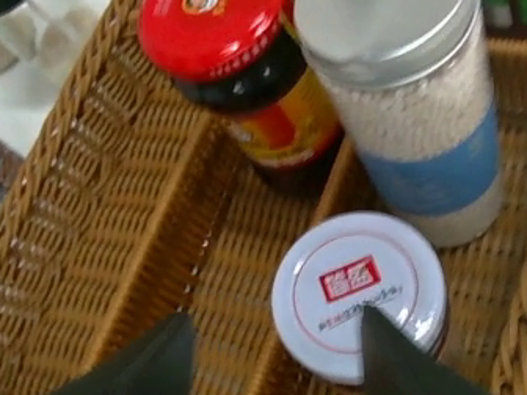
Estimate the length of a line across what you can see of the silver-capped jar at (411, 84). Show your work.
Real size: about 5.6 cm
Edges: (331, 97), (490, 73)
Size in the image = sqrt((490 - 331)^2 + (97 - 73)^2) = 161 px
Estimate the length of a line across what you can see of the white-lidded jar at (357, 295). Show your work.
Real size: about 6.0 cm
Edges: (278, 328), (439, 263)
Size in the image = sqrt((439 - 278)^2 + (328 - 263)^2) = 174 px
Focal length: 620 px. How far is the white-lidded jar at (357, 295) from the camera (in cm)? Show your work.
Distance from the camera = focal length * real size / size in the image = 620 * 6.0 / 174 = 21.4 cm
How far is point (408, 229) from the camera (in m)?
0.219
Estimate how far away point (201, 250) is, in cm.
34.6
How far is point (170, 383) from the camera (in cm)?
12.0
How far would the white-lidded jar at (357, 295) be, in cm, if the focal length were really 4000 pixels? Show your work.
Distance from the camera = focal length * real size / size in the image = 4000 * 6.0 / 174 = 137.9 cm
